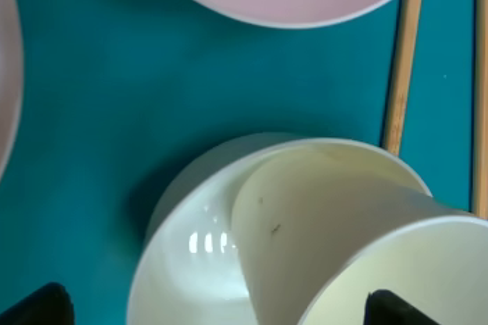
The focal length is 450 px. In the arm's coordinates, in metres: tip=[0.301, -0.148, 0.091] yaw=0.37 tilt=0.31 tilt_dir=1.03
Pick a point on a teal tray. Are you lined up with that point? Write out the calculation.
Teal tray: at (160, 78)
Going straight down, the gripper lands at: (162, 173)
Offset right in the picture: about 0.000 m
Offset up in the picture: about 0.038 m
Picture right, in the arm's axes = (cos(yaw), sin(yaw)) = (cos(0.37), sin(0.37)) = (0.932, 0.362)
Picture up, in the arm's axes = (-sin(yaw), cos(yaw)) = (-0.362, 0.932)
Move = offset right * picture right + offset up * picture up = 0.000 * (0.932, 0.362) + 0.038 * (-0.362, 0.932) = (-0.014, 0.035) m
New position = tip + move = (0.301, -0.148) + (-0.014, 0.035) = (0.287, -0.113) m
Length of the move = sqrt((-0.014)^2 + 0.035^2) = 0.038 m
Lined up (within 0.02 m)? 0.038 >= 0.02, so no
